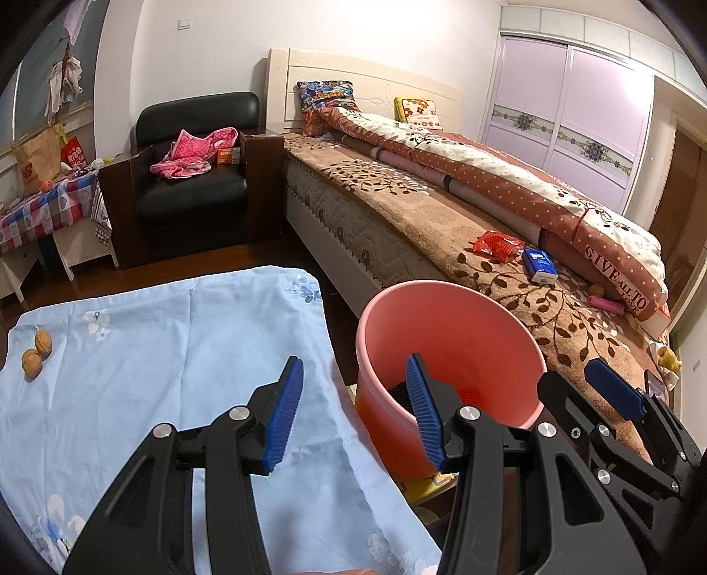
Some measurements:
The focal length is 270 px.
Operator: Depth reading at the point at 200,190 (centimetres)? Number only.
Robot: 101.4
Operator: Is the gap between the camera and the point at 153,212 smaller than 150 centimetres? Reply YES or NO.
Robot: YES
Operator: How far off is the point at 328,289 from whoever took this picture (centimetres)? Number only.
Robot: 110.7
Operator: Is it the point at 486,124 or the point at 341,316 that's closer to the camera?
Robot: point at 341,316
Operator: Give an estimate of the distance between the point at 153,212 and the point at 328,289. Measure in centimetres. Number only.
Robot: 86.8
Operator: What is the Euclidean distance between the point at 576,280 and the point at 178,142 (centimetres)? Number only.
Robot: 167.7
Operator: Compare the point at 178,142 with the point at 576,280: which one is closer to the camera?
Robot: point at 576,280
